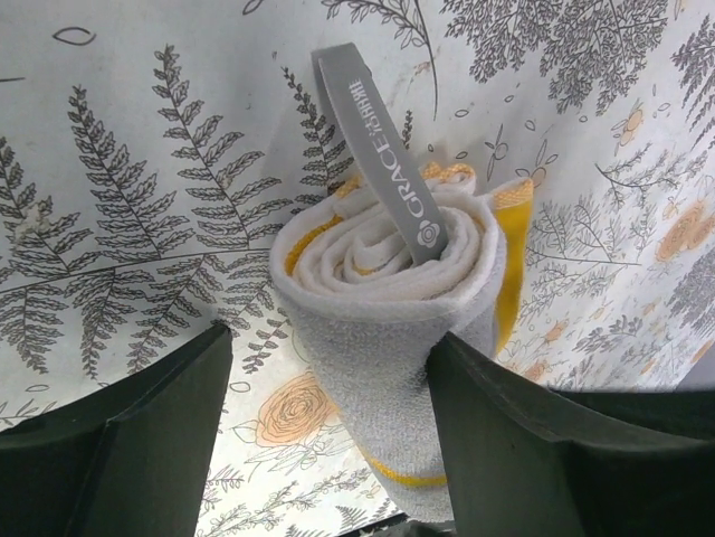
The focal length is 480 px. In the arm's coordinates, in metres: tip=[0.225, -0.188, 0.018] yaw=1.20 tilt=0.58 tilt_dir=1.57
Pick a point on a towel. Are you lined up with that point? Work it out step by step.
Towel: at (373, 307)
Spot straight below the gripper: (326, 336)
Gap right in the picture ≈ 0.002 m
Gap up in the picture ≈ 0.025 m
Picture right, in the arm's axes = (cos(yaw), sin(yaw)) = (cos(1.20), sin(1.20)) = (0.362, 0.932)
Picture up, in the arm's axes = (-sin(yaw), cos(yaw)) = (-0.932, 0.362)
Move = gap right × picture right + gap up × picture up = 0.002 × (0.362, 0.932) + 0.025 × (-0.932, 0.362) = (-0.023, 0.011) m
Target = tip + move = (0.225, -0.188) + (-0.023, 0.011) = (0.202, -0.177) m
Length of the move = √((-0.023)² + 0.011²) = 0.025 m
Lined up (within 0.02 m)? 0.025 ≥ 0.02, so no
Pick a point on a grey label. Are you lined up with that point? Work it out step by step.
Grey label: at (387, 165)
Spot straight below the gripper: (326, 336)
Gap right in the picture ≈ 0.019 m
Gap up in the picture ≈ 0.053 m
Picture right, in the arm's axes = (cos(yaw), sin(yaw)) = (cos(1.20), sin(1.20)) = (0.362, 0.932)
Picture up, in the arm's axes = (-sin(yaw), cos(yaw)) = (-0.932, 0.362)
Move = gap right × picture right + gap up × picture up = 0.019 × (0.362, 0.932) + 0.053 × (-0.932, 0.362) = (-0.043, 0.037) m
Target = tip + move = (0.225, -0.188) + (-0.043, 0.037) = (0.182, -0.151) m
Length of the move = √((-0.043)² + 0.037²) = 0.057 m
Lined up (within 0.02 m)? 0.057 ≥ 0.02, so no
